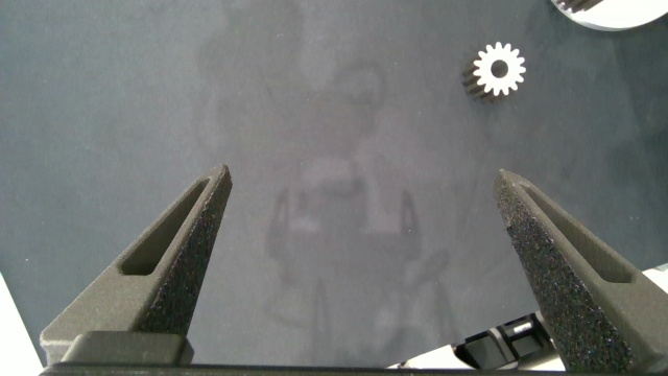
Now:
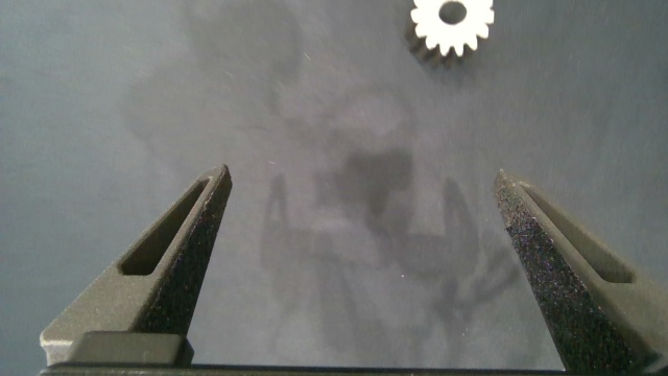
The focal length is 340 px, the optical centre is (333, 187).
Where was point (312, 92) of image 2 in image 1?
[392, 87]
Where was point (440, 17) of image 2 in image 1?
[491, 71]
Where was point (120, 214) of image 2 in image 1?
[229, 123]
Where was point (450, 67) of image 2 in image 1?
[484, 102]
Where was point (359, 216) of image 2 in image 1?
[394, 180]
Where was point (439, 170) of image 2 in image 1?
[456, 167]
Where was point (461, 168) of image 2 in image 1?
[471, 170]
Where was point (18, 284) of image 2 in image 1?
[135, 148]
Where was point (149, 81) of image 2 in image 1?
[284, 41]
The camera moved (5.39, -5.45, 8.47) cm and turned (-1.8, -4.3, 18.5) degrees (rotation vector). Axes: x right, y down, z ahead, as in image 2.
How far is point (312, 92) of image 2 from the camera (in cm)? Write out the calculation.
In image 1: (392, 87)
Lens distortion: small
With the camera's turn undone = (392, 87) rotated by (1.8, 4.3, -18.5) degrees = (381, 56)
Shift in x = 381 − 312 = 69 px
Pixels from centre = 381 − 333 = 48 px
Depth = (focal length × move right − pixels from centre × move ahead) ÷ shift = (340 × 5.39 − 48 × 8.47) ÷ 69 = (1832.6 − 406.56) ÷ 69 = 1426.04 ÷ 69 = 20.7 cm
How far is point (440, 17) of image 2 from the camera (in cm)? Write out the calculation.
In image 1: (491, 71)
Lens distortion: small
With the camera's turn undone = (491, 71) rotated by (1.8, 4.3, -18.5) degrees = (475, 4)
Shift in x = 475 − 440 = 35 px
Pixels from centre = 475 − 333 = 142 px
Depth = (focal length × move right − pixels from centre × move ahead) ÷ shift = (340 × 5.39 − 142 × 8.47) ÷ 35 = (1832.6 − 1202.74) ÷ 35 = 629.86 ÷ 35 = 18.0 cm
